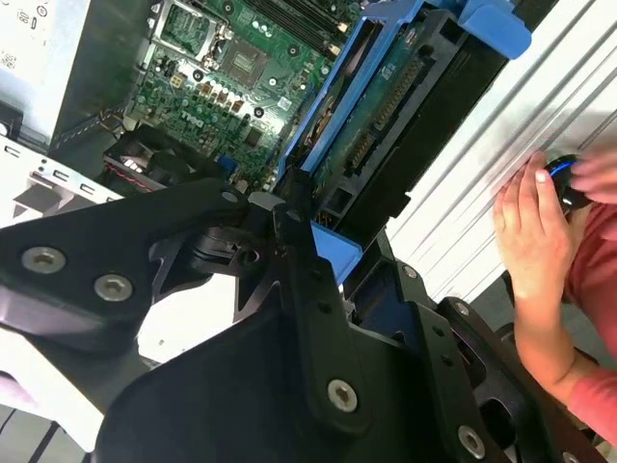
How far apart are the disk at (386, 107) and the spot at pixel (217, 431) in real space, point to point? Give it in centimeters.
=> 9.7 cm.
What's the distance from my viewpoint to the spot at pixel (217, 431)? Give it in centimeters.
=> 5.7 cm.
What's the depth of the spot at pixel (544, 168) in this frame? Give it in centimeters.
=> 44.5 cm.
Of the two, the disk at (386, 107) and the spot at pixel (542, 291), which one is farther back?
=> The spot at pixel (542, 291).
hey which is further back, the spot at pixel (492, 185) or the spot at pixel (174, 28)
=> The spot at pixel (492, 185).
